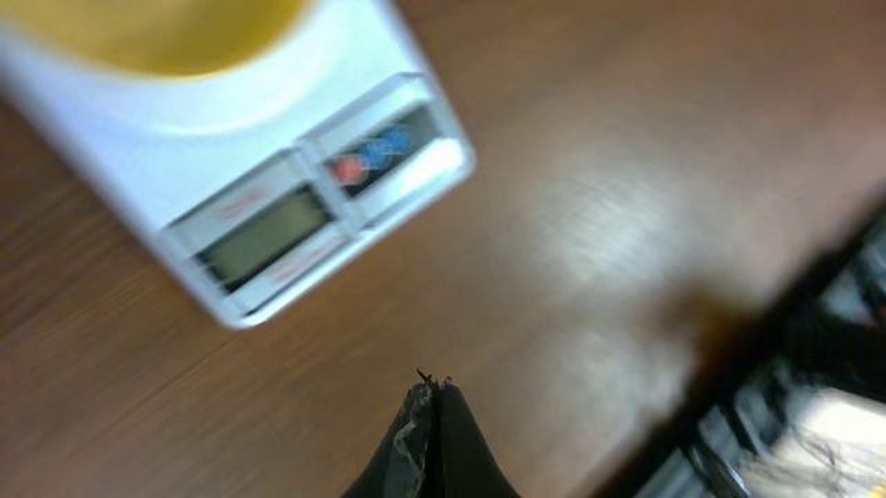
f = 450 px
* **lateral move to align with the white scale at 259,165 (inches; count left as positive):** 3.3
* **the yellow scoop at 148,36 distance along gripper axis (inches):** 4.6
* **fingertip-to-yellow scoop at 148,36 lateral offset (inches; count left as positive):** 4.4
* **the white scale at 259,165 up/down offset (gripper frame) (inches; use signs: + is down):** -0.6
